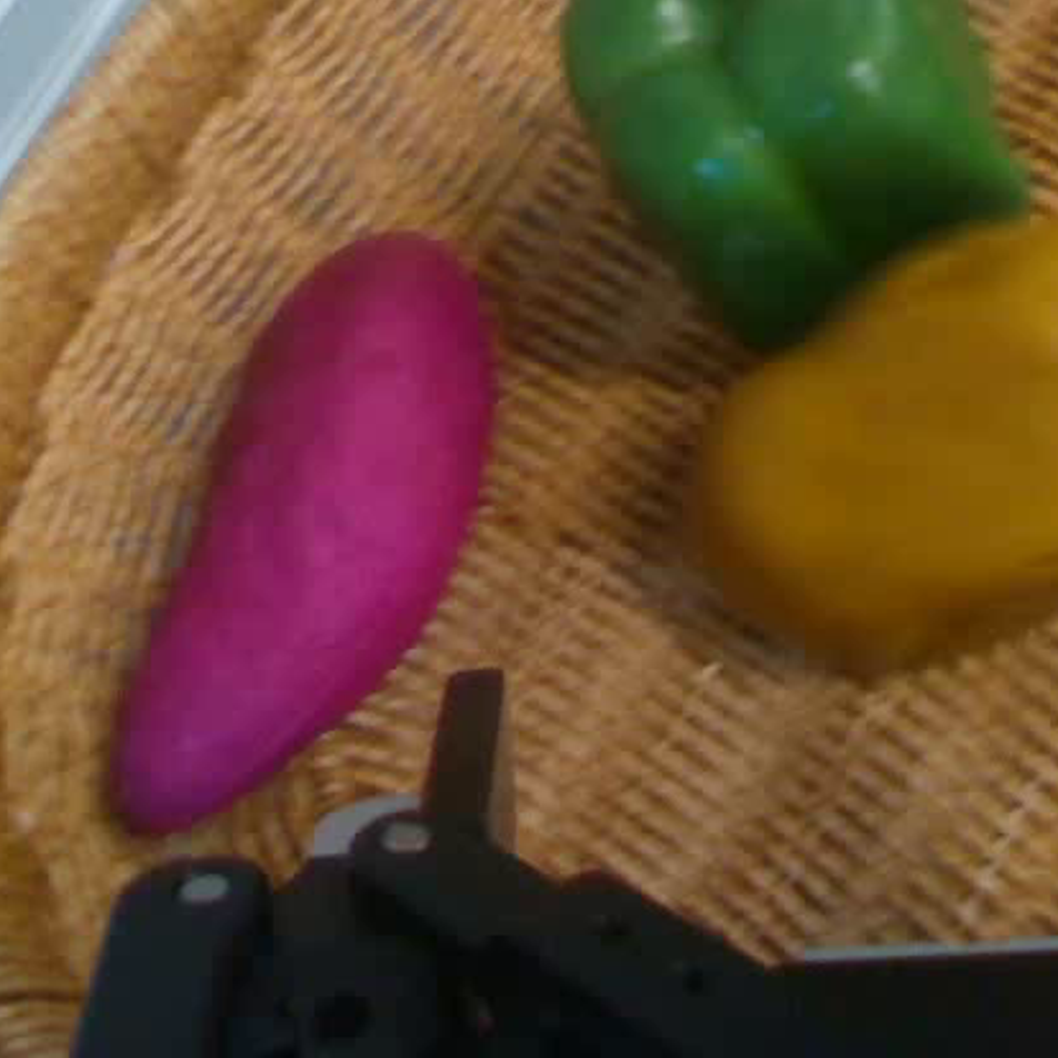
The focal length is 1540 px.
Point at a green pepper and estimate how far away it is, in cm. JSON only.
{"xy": [788, 75], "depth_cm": 23.3}
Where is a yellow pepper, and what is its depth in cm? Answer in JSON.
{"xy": [982, 433], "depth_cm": 23.2}
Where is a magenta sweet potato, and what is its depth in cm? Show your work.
Pixel: (318, 525)
Endpoints: (224, 806), (433, 240)
Apparent size = √((433 - 224)² + (806 - 240)²) = 603 px
True size ≈ 10.4 cm
Distance = focal length × true size / apparent size = 1540 × 10.4 / 603 = 26.6 cm
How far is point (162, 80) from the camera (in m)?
0.29
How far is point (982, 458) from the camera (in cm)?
23.2
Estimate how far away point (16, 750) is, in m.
0.25
